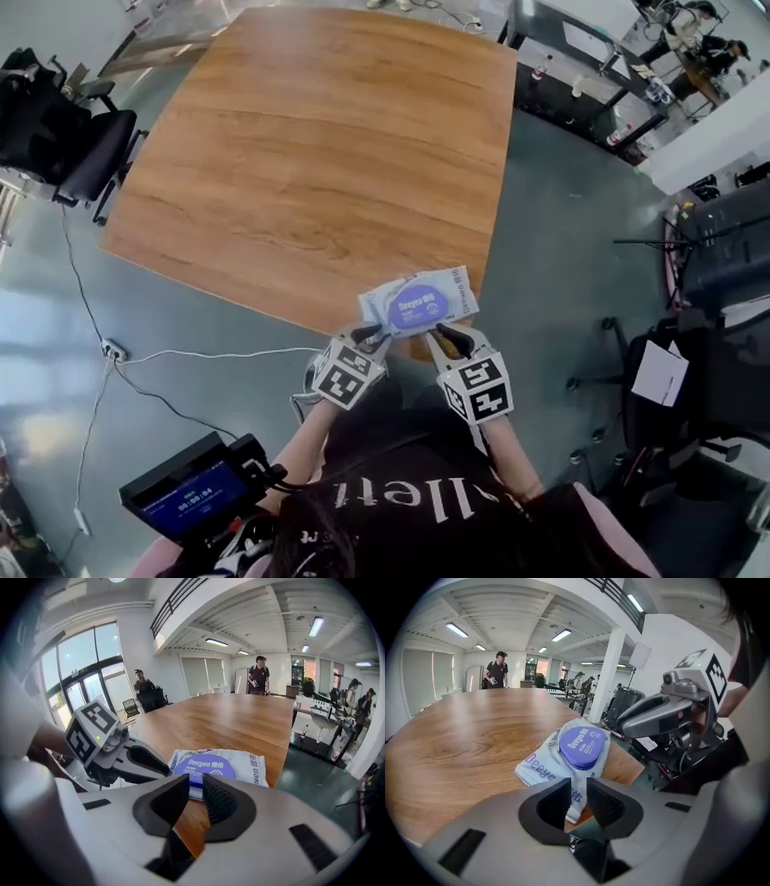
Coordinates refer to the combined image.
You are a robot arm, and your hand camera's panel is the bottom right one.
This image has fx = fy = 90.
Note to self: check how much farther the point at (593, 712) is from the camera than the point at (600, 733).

2131 mm.

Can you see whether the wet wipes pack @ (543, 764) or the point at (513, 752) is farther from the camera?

The point at (513, 752).

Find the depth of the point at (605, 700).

2185 mm.

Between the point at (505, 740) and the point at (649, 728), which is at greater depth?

The point at (505, 740).

